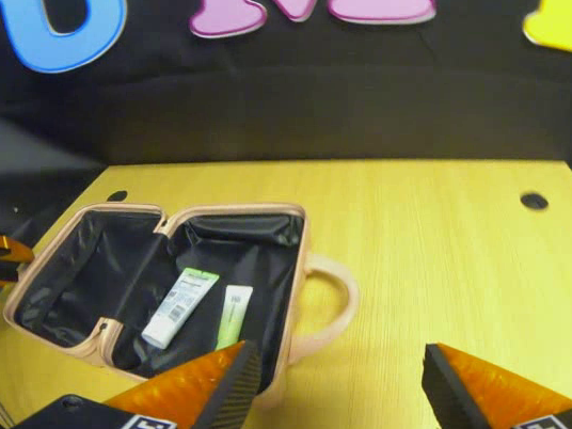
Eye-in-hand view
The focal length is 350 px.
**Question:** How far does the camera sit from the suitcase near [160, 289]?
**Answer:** The camera is separated from the suitcase near [160, 289] by 455 mm.

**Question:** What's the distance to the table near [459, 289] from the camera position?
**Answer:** Looking through the camera, the table near [459, 289] is about 418 mm away.

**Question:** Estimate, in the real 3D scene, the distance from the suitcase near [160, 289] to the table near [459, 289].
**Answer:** Between the suitcase near [160, 289] and the table near [459, 289], the distance is 417 mm.

